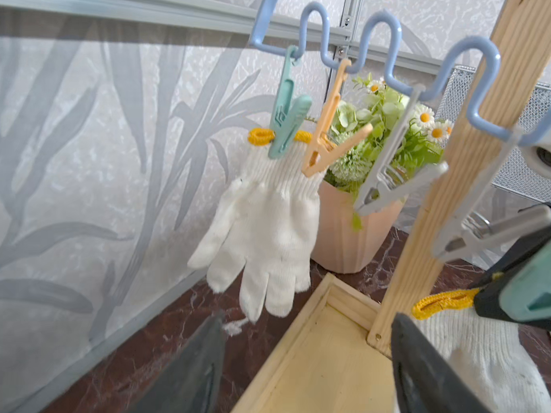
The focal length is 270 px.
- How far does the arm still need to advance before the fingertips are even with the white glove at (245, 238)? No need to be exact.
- 14 centimetres
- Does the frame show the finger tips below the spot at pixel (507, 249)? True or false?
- True
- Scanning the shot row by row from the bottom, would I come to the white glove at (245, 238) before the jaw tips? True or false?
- False
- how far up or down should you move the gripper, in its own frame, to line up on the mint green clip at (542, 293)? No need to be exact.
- 5 centimetres down
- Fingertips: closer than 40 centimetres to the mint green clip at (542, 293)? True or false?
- True
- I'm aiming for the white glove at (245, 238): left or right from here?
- Left
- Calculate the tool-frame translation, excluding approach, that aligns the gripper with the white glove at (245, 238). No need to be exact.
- 6 centimetres left; 8 centimetres down
